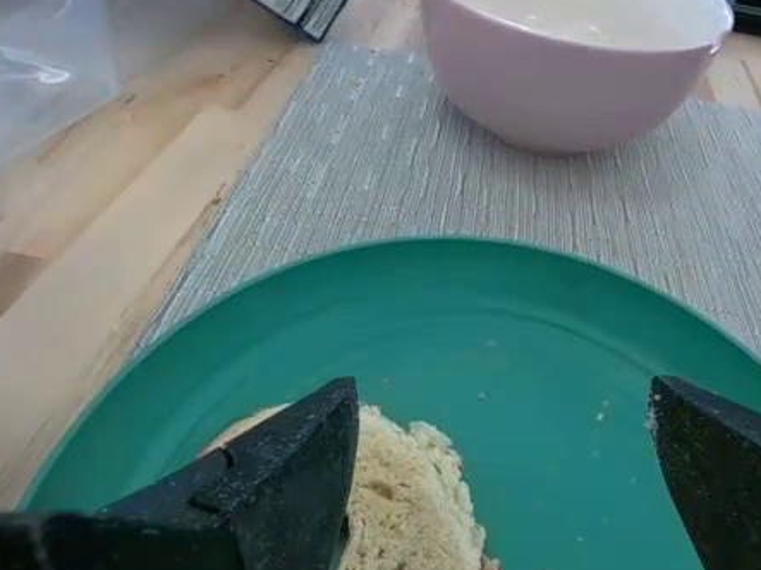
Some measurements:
I need to point straight at the bread. How much left/right, how much up/down? [mm] No need to be exact. Number only. Positive means left and down. [+22, +64]
What is the projected distance from the fingertips to the bread along the approach direction? [mm] No need to be exact. Number only. 23
Estimate how much forward motion is left before the fingertips draw even with the plate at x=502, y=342. [mm] No need to be exact. Number only. 119
